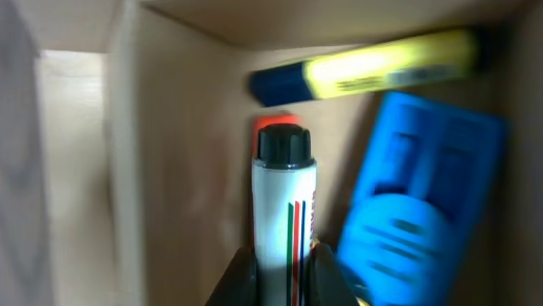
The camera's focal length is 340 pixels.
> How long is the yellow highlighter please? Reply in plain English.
Maybe 113 mm.
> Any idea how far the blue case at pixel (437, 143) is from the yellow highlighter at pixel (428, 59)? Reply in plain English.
Around 39 mm.
